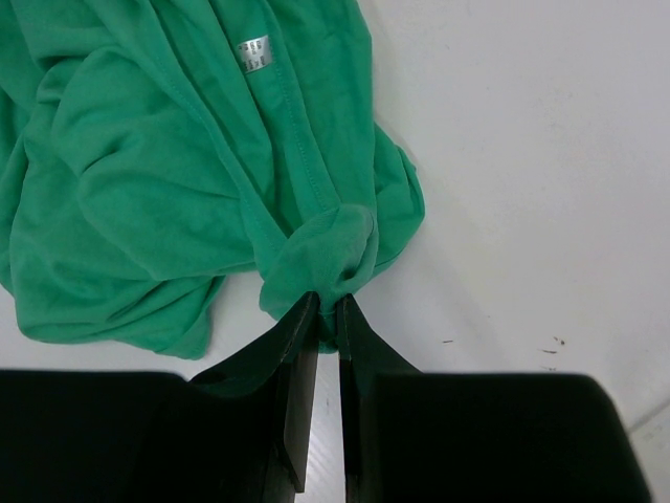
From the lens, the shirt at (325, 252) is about 149 mm away.
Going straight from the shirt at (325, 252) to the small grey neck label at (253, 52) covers 123 mm.
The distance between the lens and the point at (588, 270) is 297 mm.
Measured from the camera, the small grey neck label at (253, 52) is 207 mm away.
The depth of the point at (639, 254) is 299 mm.
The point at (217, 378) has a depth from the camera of 72 mm.
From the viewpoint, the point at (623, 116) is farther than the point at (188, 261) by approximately 70 mm.
